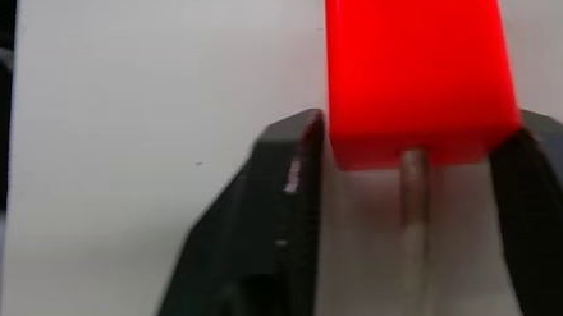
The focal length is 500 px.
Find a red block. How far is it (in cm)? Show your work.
Position in the image: (415, 58)
Endpoints: (329, 70), (507, 59)
Size in the image = √((507 - 329)² + (70 - 59)²) = 178 px
Actual size ≈ 2.9 cm
Depth = focal length · actual size / size in the image = 500 · 2.9 / 178 = 8.1 cm
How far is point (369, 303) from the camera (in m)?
0.086
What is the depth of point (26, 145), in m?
0.099
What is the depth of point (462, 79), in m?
0.079
